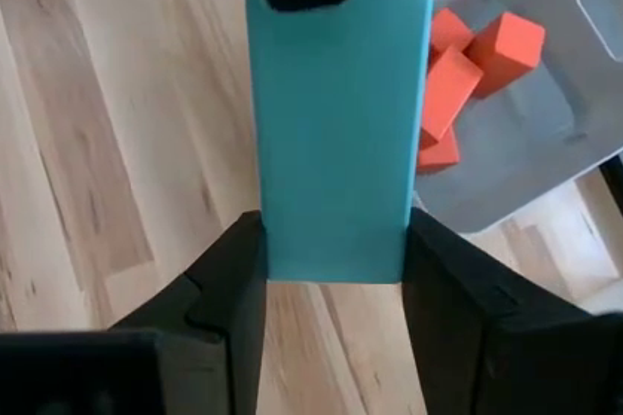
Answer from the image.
### What's the depth of the blue block seen at (338, 57) in this frame? (in meters) Round it. Leave out the unit.
0.08

### How much is the width of the blue block seen at (338, 57)? (in meters) Round it. Leave out the unit.
0.03

